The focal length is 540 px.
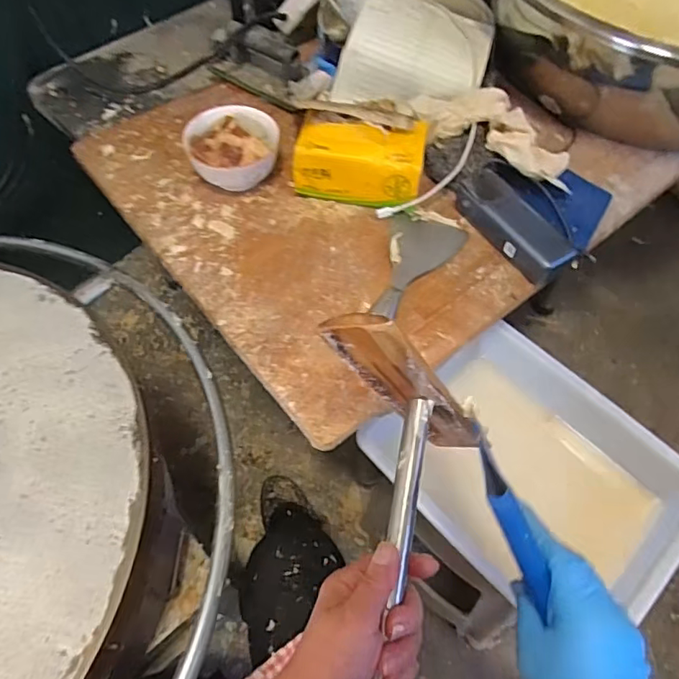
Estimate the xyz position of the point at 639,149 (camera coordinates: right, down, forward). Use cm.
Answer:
(42.4, -26.8, 76.3)

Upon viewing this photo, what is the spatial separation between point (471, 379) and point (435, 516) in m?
0.220

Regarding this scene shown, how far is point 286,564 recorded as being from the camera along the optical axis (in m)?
0.557

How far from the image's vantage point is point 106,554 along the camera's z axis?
0.448 meters

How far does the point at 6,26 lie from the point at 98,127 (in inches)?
9.60

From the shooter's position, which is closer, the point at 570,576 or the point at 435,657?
the point at 570,576

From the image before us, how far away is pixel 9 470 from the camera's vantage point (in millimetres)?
484

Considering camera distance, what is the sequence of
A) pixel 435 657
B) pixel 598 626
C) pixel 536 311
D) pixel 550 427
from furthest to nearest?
pixel 536 311 > pixel 435 657 > pixel 550 427 > pixel 598 626

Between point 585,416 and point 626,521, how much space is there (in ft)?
0.476

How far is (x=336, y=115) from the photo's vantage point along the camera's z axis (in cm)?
65.8

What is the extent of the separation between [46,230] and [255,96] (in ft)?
1.799

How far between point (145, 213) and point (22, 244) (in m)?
0.155

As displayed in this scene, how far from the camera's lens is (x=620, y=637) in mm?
325

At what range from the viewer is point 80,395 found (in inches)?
20.63

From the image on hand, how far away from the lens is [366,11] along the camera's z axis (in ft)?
2.398

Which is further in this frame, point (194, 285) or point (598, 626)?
point (194, 285)

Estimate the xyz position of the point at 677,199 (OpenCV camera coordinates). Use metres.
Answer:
(0.926, -0.384, 1.479)

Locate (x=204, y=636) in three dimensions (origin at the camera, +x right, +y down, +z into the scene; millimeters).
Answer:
(-115, 253, 459)

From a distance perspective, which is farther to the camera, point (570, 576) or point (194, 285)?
point (194, 285)

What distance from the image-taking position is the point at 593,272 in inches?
52.16

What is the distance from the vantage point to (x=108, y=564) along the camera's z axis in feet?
1.457

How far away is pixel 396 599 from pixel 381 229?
441 mm

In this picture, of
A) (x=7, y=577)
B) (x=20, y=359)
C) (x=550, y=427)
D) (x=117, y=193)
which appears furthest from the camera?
(x=550, y=427)
